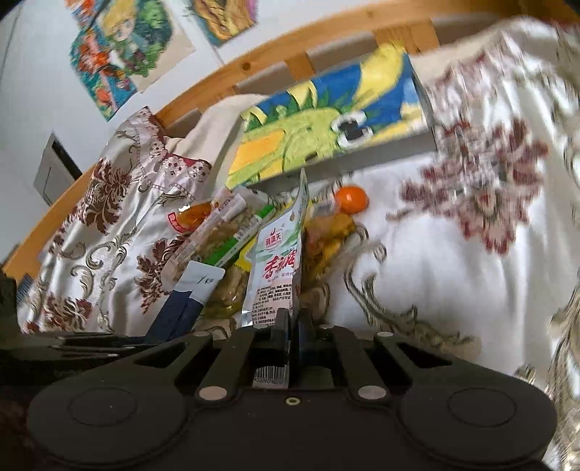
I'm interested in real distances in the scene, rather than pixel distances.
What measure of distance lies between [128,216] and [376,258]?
515 millimetres

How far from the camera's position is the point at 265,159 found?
0.415m

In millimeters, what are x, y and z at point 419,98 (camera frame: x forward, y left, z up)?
(274, -158, 190)

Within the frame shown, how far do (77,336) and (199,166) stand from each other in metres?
0.375

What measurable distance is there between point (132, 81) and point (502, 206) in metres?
0.914

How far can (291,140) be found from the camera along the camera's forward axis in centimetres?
40.3

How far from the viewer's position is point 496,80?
207 mm

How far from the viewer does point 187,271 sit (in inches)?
9.63

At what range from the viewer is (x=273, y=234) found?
20.8 centimetres

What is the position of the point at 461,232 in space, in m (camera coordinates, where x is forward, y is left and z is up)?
(0.149, -0.107, 0.011)

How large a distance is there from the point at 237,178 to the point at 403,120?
0.909 feet

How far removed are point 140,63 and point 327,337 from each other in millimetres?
853

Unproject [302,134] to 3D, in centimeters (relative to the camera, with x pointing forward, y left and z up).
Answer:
(39.4, -1.3, 17.9)

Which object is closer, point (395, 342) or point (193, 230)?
point (395, 342)

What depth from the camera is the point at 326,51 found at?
41.6cm

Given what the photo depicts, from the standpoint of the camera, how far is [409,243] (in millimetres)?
161

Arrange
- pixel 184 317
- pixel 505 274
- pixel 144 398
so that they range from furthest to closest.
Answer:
pixel 184 317 → pixel 505 274 → pixel 144 398

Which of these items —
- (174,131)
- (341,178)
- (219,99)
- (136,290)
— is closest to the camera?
(341,178)

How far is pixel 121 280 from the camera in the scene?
0.334m

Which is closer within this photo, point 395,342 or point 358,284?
point 395,342

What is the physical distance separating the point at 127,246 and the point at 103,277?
0.102 metres

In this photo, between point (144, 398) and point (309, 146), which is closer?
point (144, 398)

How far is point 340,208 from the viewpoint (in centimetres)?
24.9
